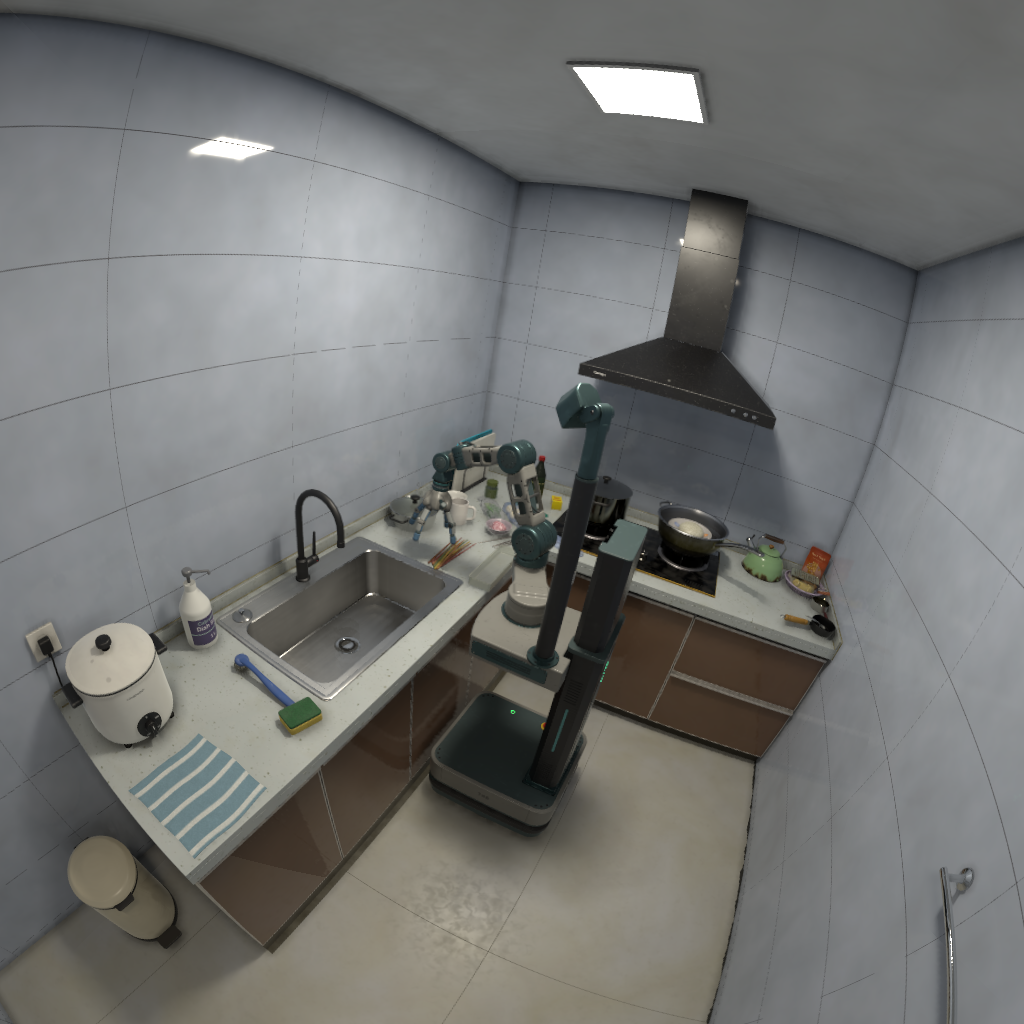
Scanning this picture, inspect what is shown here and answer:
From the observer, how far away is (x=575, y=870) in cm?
146.0

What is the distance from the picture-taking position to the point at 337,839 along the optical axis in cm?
123.3

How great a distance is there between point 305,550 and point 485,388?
4.478ft

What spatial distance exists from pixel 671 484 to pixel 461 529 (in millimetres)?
1063

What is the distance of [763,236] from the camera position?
68.14 inches

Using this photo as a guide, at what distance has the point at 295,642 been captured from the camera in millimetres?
1515

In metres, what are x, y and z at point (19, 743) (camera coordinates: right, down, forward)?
(-1.268, 0.596, 0.680)

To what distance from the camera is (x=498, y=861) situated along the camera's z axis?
1467 mm

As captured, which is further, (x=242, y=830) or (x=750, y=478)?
(x=750, y=478)

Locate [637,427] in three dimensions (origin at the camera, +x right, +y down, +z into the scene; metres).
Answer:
(0.615, -0.414, 2.307)

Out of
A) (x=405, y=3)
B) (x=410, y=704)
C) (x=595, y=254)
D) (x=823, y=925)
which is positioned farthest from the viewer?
(x=595, y=254)

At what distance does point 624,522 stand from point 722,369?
35.64 inches

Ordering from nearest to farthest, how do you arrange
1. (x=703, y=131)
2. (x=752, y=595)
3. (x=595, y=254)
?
(x=703, y=131) → (x=752, y=595) → (x=595, y=254)

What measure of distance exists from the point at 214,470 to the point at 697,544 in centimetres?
178.0

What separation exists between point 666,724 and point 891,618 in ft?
3.956

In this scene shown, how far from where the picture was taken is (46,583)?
2.491 feet

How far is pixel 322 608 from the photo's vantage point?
1.616 meters

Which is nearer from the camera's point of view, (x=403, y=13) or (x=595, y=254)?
(x=403, y=13)

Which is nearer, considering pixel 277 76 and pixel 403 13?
pixel 403 13

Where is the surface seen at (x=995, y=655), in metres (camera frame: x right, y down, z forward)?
(1.045, 0.310, 0.644)

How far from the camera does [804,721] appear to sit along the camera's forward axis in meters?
1.638

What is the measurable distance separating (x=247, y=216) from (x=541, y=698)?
230.2 centimetres

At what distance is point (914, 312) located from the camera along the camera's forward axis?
1.485 m
